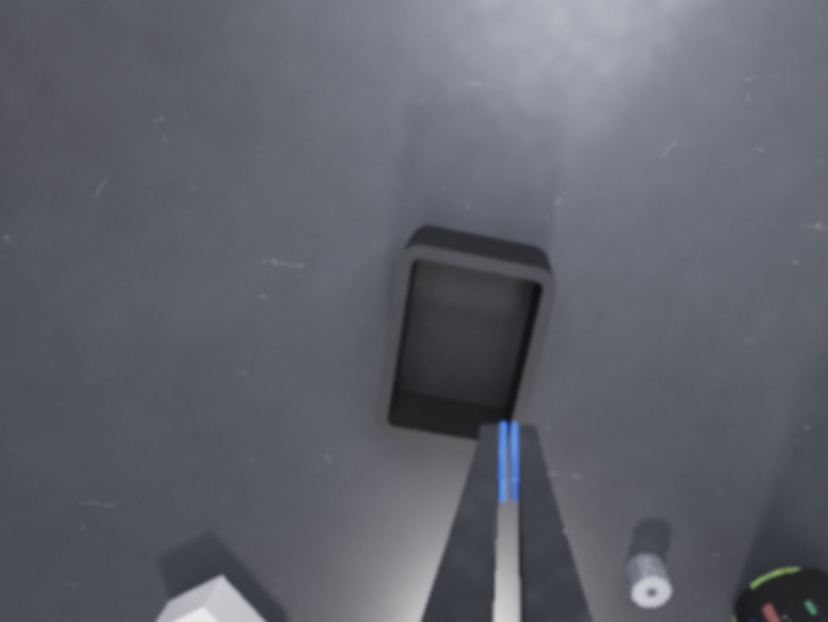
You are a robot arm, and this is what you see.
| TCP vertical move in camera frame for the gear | down |
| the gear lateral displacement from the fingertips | right: 7.5 cm |
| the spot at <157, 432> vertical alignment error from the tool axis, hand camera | down: 9.4 cm |
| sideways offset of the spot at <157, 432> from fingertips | left: 18.5 cm |
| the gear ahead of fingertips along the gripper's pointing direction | 16.1 cm |
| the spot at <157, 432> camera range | 32.4 cm |
